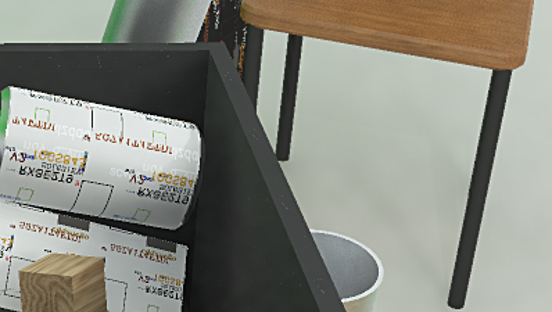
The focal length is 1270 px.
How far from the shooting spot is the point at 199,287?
88.5cm

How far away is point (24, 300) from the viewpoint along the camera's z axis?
2.271 ft

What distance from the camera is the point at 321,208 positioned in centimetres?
232.8

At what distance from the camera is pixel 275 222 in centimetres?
66.2

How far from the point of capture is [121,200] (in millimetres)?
737

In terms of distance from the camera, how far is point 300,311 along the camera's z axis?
2.021ft

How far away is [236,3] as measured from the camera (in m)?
2.073
